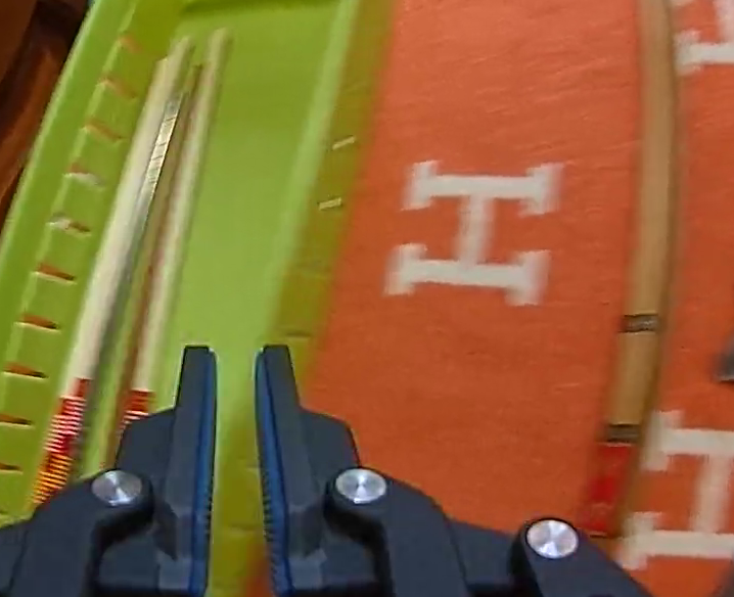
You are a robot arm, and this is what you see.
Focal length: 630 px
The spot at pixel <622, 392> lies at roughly 16 cm from the camera.
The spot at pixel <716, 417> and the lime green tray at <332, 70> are 15 cm apart.
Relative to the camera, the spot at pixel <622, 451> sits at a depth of 16 cm.
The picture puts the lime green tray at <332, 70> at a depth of 17 cm.
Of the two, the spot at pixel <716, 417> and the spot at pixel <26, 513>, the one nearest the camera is the spot at pixel <716, 417>.
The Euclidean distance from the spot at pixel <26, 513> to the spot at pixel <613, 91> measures 27 cm.
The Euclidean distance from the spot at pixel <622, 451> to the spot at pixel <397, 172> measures 11 cm.
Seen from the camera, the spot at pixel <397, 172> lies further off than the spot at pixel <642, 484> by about 5 cm.
